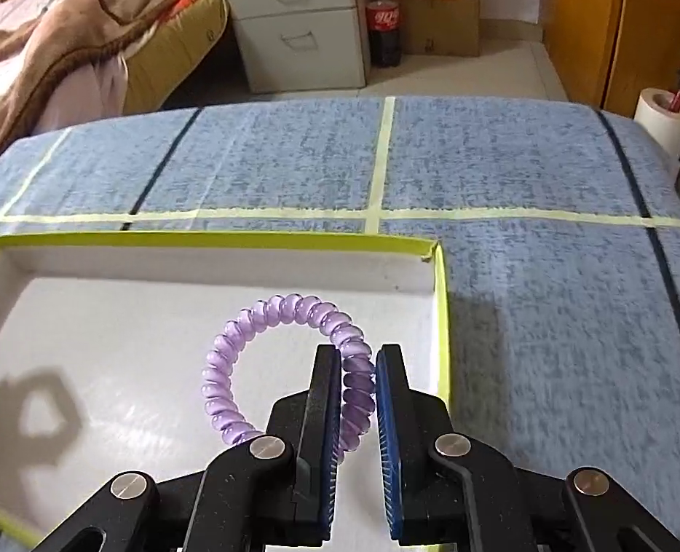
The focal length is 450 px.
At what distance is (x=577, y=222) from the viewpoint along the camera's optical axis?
0.21 metres

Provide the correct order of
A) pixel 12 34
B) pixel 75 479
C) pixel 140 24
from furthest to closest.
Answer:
pixel 12 34, pixel 140 24, pixel 75 479

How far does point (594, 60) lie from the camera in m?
0.81

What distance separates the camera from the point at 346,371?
122 mm

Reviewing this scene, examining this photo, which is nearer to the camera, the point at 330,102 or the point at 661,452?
the point at 661,452

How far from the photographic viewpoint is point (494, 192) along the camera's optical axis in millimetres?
233

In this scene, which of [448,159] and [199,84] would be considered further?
[199,84]

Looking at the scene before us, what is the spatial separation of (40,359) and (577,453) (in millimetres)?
261

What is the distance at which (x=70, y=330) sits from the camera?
0.21 metres

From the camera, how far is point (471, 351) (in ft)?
0.59

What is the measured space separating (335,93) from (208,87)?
446mm

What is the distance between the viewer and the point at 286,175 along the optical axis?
0.27 metres

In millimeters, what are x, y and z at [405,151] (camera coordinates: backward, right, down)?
(-265, 40, -76)

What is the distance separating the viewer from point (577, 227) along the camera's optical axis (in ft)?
0.69

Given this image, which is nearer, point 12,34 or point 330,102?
point 330,102

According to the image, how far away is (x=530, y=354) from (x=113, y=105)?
88.5cm

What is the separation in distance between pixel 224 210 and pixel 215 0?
3.798ft

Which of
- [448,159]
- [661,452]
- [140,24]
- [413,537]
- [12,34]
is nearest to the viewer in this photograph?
[413,537]

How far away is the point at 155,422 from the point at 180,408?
1.4 cm

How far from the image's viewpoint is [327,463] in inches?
2.95

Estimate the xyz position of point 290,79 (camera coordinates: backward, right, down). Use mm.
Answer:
(-1312, -159, -618)

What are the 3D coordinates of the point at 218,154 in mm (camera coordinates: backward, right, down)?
(-292, -84, -83)

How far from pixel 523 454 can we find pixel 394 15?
1.41 metres
